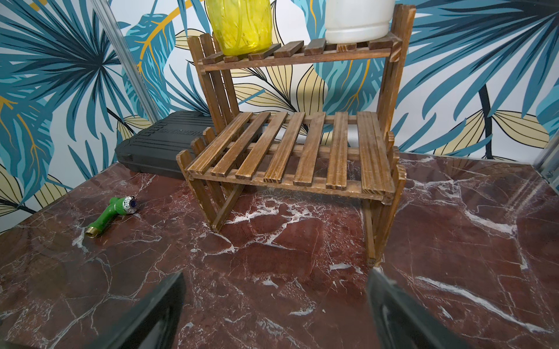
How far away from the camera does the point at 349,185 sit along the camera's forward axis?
24.4cm

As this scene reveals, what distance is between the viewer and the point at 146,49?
0.678m

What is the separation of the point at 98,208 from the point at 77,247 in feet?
0.368

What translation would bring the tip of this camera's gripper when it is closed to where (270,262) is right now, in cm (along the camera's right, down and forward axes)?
(-0.9, 9.4, 23.9)

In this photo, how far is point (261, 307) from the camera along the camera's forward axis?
28.5 cm

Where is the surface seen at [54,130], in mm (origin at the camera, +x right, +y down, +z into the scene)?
(-647, -111, 574)

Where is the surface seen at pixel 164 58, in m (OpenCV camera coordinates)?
(-0.380, -0.362, 0.673)

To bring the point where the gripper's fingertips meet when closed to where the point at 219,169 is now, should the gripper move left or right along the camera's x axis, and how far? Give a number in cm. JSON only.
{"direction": "left", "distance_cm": 8.4}

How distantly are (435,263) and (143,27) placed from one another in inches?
37.11

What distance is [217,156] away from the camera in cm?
33.3

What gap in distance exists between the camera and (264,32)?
0.286 metres

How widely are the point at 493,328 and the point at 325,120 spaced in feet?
1.161

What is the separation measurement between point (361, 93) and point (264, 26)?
1.101ft

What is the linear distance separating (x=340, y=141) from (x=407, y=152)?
36.3 centimetres

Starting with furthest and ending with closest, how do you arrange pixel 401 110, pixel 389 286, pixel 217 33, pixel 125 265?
pixel 401 110 > pixel 125 265 > pixel 217 33 > pixel 389 286

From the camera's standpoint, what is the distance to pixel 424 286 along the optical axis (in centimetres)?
28.0

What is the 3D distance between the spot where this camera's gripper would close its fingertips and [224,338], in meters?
0.239

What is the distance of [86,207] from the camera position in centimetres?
50.5

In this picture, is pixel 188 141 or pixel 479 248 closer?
pixel 479 248

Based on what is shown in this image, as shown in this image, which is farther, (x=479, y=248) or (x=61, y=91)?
(x=61, y=91)

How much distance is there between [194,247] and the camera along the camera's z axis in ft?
1.232

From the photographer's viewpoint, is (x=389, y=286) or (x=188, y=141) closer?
(x=389, y=286)

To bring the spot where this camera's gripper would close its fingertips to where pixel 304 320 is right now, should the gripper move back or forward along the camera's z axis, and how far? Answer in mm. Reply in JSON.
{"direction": "forward", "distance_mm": 171}

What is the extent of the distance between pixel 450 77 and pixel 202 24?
0.644 metres

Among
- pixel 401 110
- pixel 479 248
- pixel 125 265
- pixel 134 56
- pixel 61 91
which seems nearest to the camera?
pixel 479 248

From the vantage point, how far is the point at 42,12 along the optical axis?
1.722 feet

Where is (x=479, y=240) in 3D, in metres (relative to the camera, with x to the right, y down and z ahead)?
(0.335, 0.106, 0.320)
